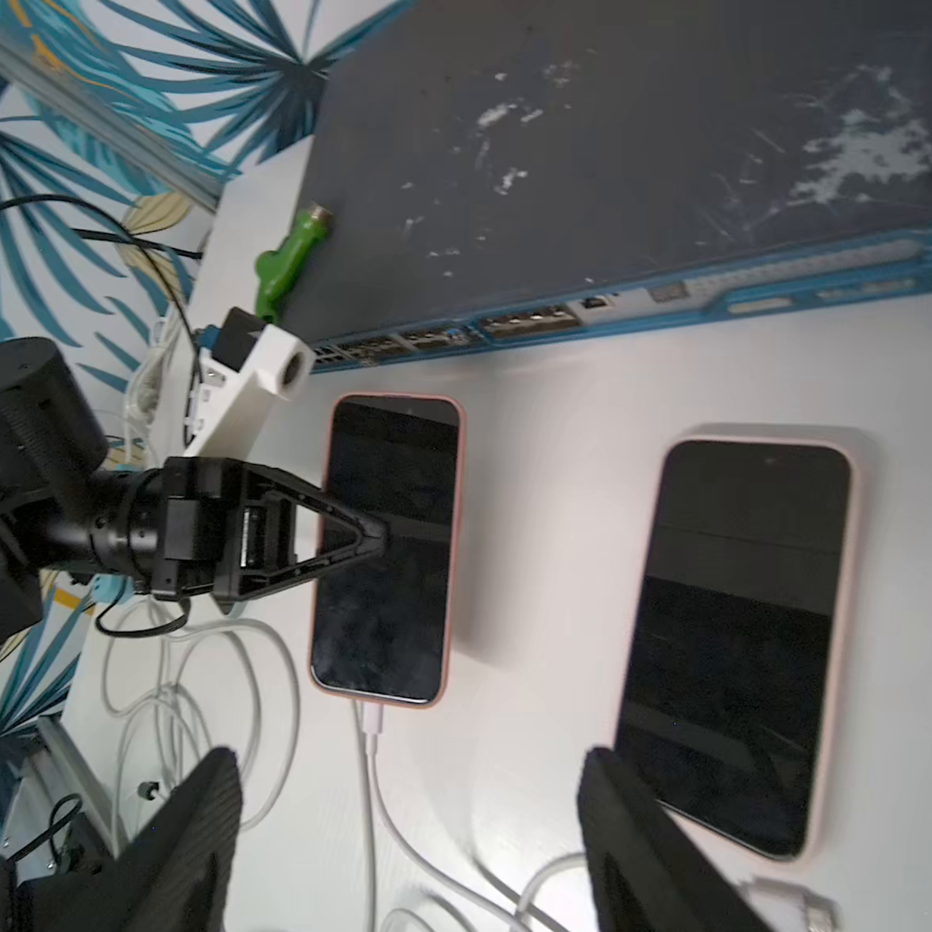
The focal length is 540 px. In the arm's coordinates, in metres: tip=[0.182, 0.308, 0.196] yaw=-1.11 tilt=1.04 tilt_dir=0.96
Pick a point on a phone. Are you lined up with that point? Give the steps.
Phone: pixel (379, 653)
Spot straight below the gripper: (684, 741)
Gap right in the picture ~ -0.130 m
Gap up in the picture ~ 0.035 m
Picture right, in the arm's axes = (cos(yaw), sin(yaw)) = (cos(-1.11), sin(-1.11)) = (0.445, -0.896)
Picture up, in the arm's axes = (-sin(yaw), cos(yaw)) = (0.896, 0.445)
Move = gap right * picture right + gap up * picture up = -0.130 * (0.445, -0.896) + 0.035 * (0.896, 0.445) = (-0.026, 0.132) m
Target = tip + move = (0.182, 0.308) + (-0.026, 0.132) = (0.156, 0.440) m
Length of the move = sqrt((-0.026)**2 + 0.132**2) = 0.135 m
Lined up (within 0.02 m)? 0.135 >= 0.02, so no
